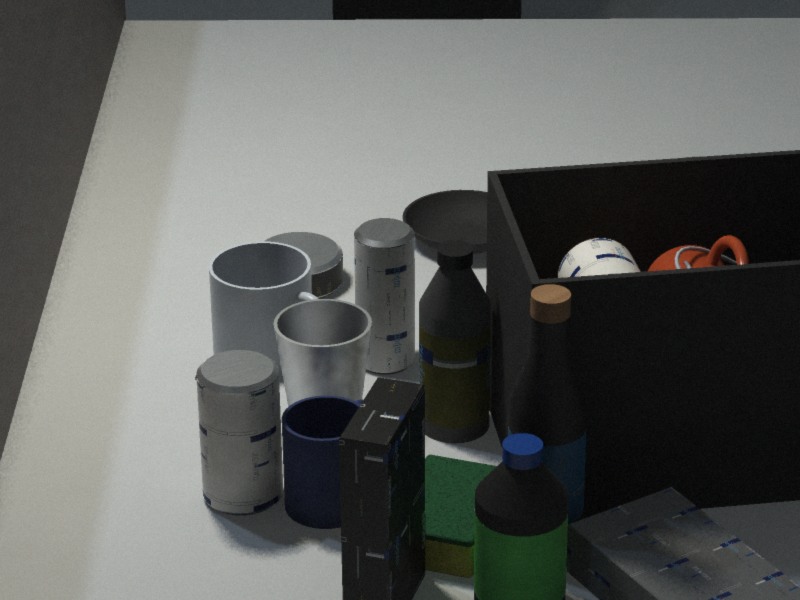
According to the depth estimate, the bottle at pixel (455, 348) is 201 centimeters from the camera.
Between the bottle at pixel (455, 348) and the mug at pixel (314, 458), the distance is 17 centimeters.
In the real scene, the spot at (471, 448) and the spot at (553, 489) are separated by 27 centimeters, point to point.
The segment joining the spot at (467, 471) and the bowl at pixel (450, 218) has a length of 51 centimeters.
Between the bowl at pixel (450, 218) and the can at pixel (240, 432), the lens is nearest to the can.
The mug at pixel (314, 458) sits 191 centimeters from the camera.
